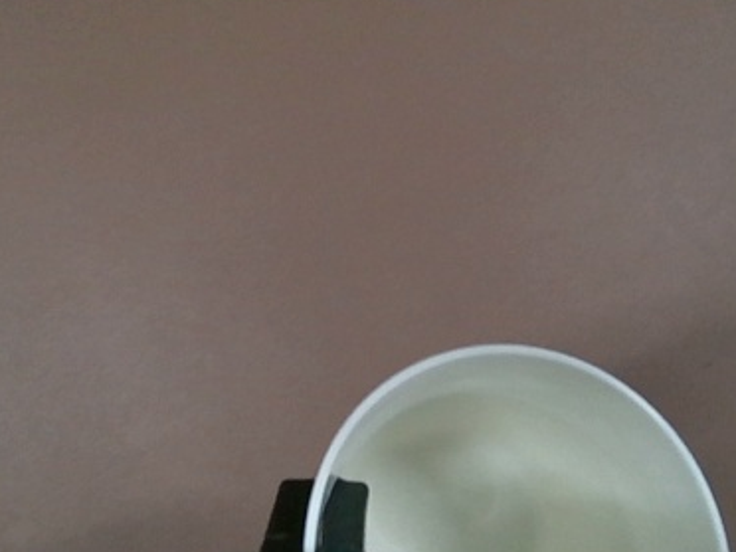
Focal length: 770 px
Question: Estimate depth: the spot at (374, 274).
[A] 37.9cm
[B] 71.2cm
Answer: A

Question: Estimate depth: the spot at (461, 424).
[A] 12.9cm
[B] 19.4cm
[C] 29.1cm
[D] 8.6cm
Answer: B

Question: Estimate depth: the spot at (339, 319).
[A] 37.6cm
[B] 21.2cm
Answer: A

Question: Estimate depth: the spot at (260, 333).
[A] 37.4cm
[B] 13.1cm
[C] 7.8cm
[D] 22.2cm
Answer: A

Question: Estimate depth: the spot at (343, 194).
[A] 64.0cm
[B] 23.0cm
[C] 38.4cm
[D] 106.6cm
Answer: C

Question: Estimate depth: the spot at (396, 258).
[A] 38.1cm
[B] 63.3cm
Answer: A

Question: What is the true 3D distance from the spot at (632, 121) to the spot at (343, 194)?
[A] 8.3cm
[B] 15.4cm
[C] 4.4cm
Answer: B

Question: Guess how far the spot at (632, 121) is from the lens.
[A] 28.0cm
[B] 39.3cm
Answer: B

